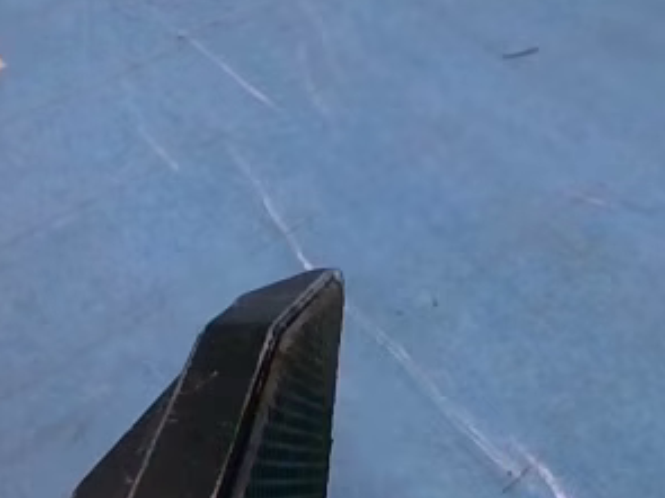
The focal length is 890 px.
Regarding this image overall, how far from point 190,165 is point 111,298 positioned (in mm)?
45

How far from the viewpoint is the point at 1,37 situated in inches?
10.63

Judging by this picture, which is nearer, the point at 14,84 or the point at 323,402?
the point at 323,402

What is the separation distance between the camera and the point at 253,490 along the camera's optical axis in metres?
0.070

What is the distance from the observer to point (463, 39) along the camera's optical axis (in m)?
0.267

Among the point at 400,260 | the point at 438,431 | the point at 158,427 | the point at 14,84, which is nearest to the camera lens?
the point at 158,427

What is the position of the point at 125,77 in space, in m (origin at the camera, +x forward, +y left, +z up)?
(0.254, 0.056, 0.047)

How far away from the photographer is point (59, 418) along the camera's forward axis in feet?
0.576

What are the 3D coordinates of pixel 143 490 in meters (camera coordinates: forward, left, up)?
(0.069, 0.014, -0.018)

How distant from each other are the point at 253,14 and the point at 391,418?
15.2 cm

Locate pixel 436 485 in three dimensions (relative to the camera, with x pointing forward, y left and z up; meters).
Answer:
(0.162, -0.019, -0.043)

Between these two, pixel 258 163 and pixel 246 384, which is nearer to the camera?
pixel 246 384

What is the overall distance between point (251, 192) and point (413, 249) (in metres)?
0.042

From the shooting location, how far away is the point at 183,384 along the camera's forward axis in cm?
7.8

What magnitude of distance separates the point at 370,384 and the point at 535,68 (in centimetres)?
12.1

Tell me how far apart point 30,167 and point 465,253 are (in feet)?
0.354

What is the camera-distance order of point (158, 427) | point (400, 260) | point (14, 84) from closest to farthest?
point (158, 427) < point (400, 260) < point (14, 84)

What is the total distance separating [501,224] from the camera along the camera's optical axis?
0.688ft

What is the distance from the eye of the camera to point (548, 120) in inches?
9.34

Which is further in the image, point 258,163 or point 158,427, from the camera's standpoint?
point 258,163

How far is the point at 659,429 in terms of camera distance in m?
0.168

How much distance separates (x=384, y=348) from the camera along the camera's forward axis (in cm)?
18.4
